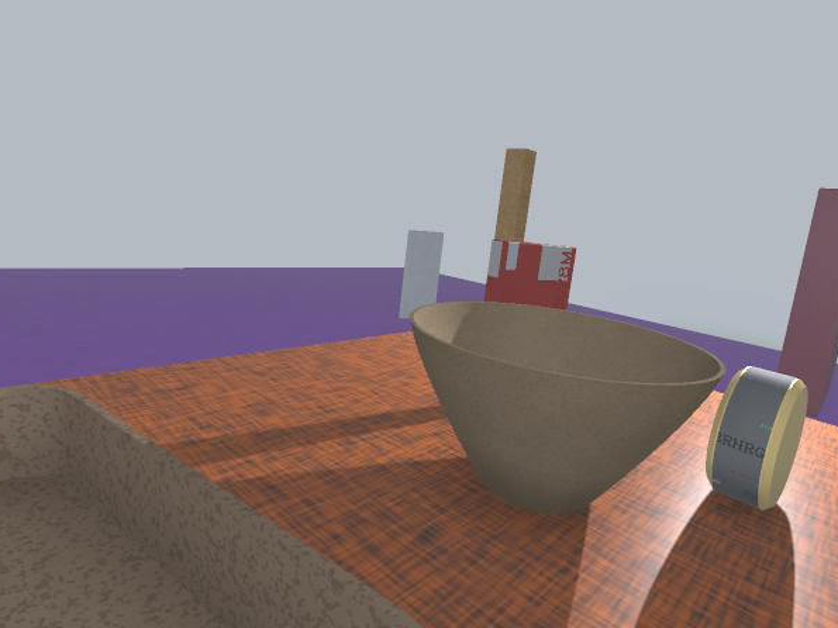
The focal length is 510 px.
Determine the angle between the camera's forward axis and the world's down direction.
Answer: 78 deg
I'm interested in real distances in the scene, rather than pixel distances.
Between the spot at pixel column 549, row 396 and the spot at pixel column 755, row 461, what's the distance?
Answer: 6.1 inches
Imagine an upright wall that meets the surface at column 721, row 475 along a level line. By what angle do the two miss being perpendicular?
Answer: 62 deg
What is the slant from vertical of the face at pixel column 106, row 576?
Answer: 90 deg
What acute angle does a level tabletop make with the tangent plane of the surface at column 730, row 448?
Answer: 89 deg
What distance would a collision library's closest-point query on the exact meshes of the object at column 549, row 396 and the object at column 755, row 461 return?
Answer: 1.1 inches
